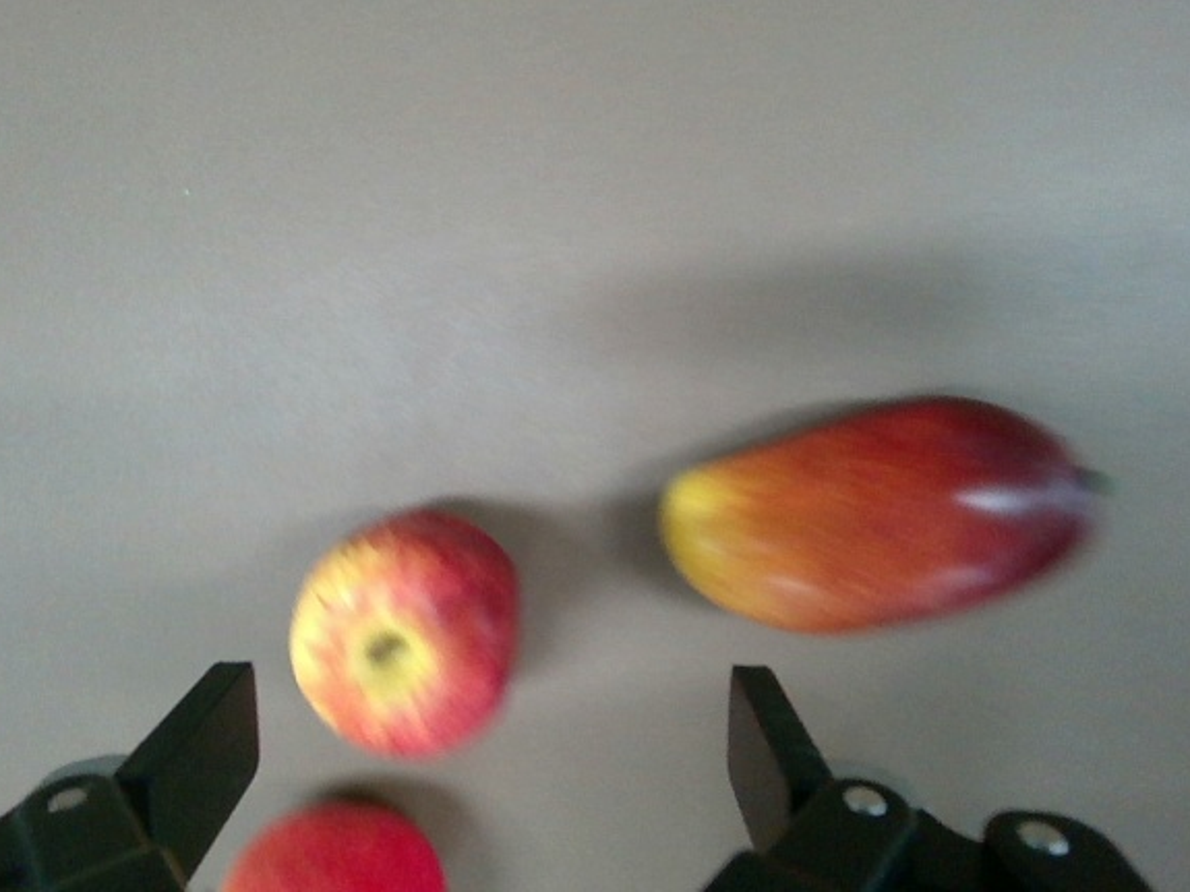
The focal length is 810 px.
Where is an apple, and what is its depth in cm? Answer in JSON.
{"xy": [400, 632], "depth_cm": 23.0}
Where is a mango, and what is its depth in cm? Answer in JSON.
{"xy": [878, 514], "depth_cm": 22.0}
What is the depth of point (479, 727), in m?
0.237
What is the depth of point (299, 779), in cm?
30.5
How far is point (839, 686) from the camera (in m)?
0.279
